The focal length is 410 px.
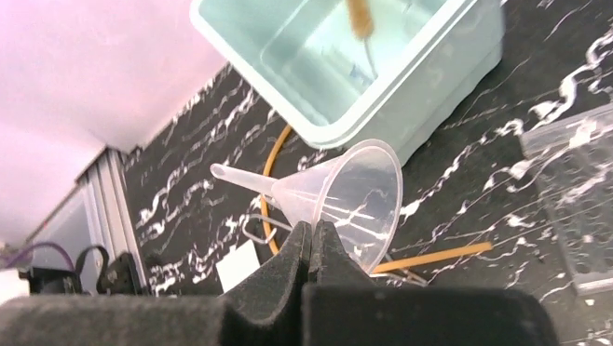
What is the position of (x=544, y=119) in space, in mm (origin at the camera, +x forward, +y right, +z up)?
(354, 218, 49)

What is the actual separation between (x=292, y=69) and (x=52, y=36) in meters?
0.33

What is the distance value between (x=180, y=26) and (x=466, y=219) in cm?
51.1

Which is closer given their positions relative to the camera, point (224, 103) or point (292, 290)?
point (292, 290)

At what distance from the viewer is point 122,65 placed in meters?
0.64

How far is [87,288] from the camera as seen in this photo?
2.076 feet

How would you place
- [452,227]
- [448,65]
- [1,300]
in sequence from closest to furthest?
[448,65] < [452,227] < [1,300]

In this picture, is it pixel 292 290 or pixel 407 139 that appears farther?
pixel 407 139

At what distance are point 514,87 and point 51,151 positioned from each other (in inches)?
27.69

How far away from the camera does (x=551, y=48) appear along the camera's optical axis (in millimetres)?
372

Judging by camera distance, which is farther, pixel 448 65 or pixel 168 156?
pixel 168 156

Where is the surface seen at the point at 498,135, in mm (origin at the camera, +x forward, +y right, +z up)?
(372, 183, 36)

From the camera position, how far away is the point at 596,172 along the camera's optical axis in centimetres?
31.4

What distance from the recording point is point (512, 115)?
37.1 cm

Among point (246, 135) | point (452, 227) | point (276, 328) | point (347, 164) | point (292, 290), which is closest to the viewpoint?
point (276, 328)

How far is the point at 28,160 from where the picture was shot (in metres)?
0.69

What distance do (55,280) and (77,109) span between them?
0.29 meters

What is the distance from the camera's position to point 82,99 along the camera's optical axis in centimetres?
65.7

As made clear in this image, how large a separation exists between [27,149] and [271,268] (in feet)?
2.39

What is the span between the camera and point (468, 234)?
14.04 inches

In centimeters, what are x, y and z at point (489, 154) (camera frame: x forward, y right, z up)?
(37.0, 17.3, 1.7)

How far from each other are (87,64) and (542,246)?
63.9 cm

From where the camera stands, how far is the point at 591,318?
286 mm
